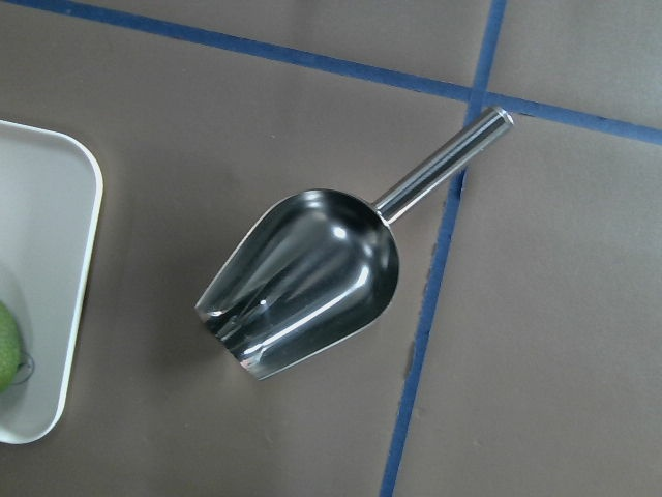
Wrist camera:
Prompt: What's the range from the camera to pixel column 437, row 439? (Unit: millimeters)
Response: 353 millimeters

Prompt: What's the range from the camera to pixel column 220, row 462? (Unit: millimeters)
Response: 356 millimeters

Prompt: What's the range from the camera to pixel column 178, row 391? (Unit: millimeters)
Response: 351 millimeters

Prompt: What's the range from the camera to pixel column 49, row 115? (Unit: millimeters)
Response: 335 millimeters

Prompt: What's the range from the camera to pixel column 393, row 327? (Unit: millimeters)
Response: 347 millimeters

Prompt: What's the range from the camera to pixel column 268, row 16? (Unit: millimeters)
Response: 329 millimeters

